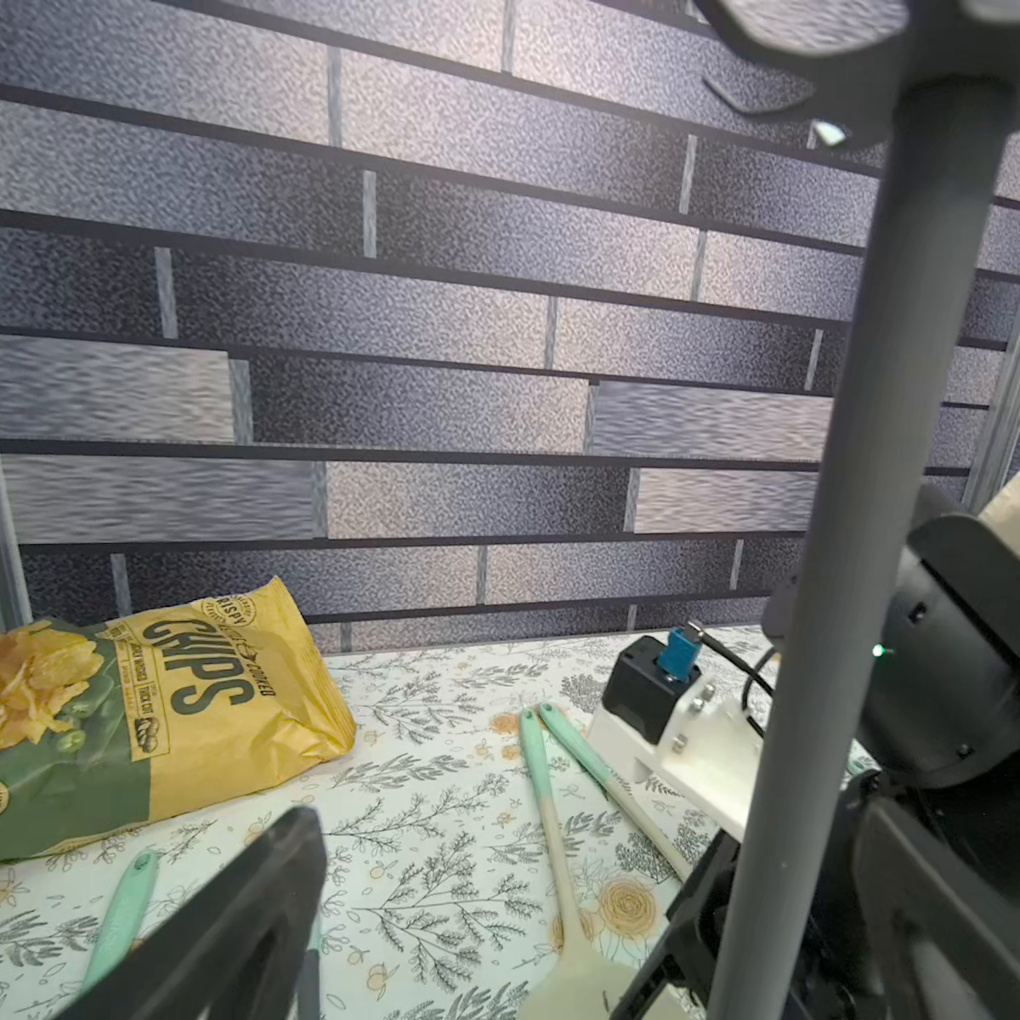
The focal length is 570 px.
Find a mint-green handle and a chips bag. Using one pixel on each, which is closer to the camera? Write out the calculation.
Mint-green handle: pixel (530, 720), depth ≈ 53.7 cm
Chips bag: pixel (93, 731), depth ≈ 37.4 cm
Comparison: 37.4 < 53.7
Answer: chips bag
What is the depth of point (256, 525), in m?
0.59
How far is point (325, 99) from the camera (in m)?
0.50
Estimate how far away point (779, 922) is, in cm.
14.2
